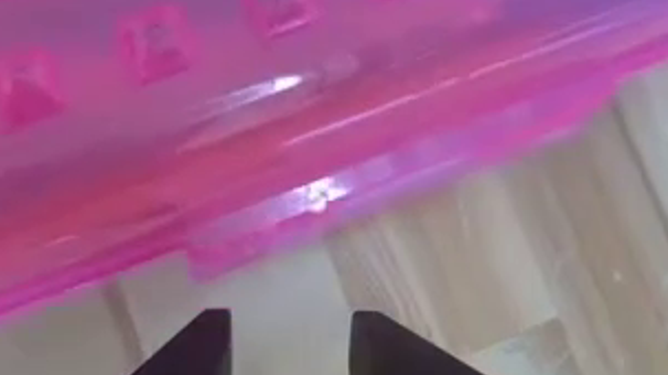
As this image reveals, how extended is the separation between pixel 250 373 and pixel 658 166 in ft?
0.353

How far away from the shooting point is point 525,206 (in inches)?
6.69

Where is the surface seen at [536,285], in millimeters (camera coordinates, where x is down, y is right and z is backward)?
(22, 44, -167)

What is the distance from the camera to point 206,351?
8.6 centimetres

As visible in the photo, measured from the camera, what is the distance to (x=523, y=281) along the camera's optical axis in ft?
0.546

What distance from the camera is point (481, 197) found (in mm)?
168

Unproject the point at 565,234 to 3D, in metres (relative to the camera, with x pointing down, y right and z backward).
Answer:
(0.011, 0.051, -0.171)

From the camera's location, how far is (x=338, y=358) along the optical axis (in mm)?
152

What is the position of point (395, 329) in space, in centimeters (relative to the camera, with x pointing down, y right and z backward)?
(1.9, 0.8, -10.0)

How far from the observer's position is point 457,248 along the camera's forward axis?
0.164m

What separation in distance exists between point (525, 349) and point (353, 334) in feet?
0.233

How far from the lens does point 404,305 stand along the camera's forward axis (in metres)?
0.158

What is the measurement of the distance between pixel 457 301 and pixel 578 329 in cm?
2.9

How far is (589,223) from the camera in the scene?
0.173 m

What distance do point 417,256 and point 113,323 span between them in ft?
0.219

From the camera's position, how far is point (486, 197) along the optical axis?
168 millimetres
